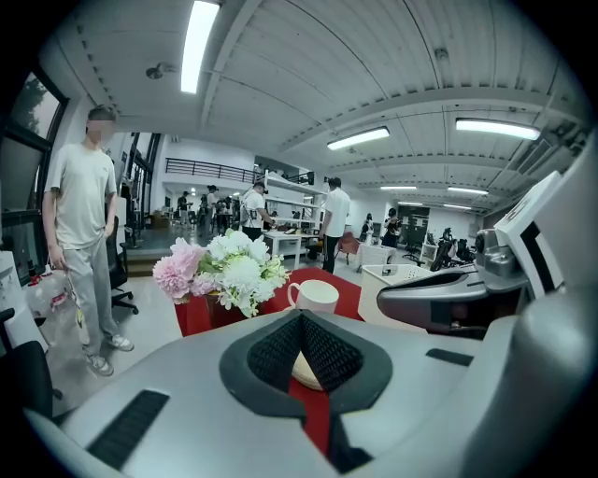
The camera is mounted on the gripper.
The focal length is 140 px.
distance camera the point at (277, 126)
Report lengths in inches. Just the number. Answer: 93.4
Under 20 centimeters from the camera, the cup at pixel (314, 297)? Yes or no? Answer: No.
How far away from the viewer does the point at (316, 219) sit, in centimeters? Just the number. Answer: 420.0
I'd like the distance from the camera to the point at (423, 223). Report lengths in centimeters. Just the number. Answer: 420.9
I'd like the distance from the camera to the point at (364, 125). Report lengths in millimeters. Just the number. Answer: 1867
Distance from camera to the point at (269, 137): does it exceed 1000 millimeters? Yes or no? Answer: Yes.
